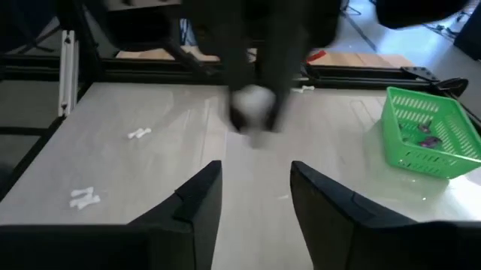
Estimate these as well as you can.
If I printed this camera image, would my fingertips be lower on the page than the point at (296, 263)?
nope

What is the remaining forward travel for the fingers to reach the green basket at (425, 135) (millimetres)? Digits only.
296

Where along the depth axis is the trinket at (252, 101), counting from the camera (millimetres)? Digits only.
72

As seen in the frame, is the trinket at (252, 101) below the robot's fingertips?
nope

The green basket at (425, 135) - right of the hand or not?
yep

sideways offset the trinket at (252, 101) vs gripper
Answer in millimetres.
left: 7

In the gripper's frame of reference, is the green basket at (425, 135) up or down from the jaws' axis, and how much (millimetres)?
down: 96

